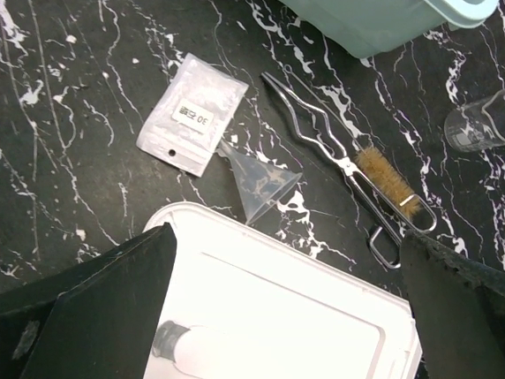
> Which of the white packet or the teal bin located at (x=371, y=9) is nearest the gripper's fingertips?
white packet
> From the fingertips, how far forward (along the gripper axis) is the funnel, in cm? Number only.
14.5
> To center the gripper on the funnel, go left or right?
left
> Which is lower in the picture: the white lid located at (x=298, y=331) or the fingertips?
the white lid located at (x=298, y=331)
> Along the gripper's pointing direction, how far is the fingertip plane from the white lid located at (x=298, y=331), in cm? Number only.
4.1
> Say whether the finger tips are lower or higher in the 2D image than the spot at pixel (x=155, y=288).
higher
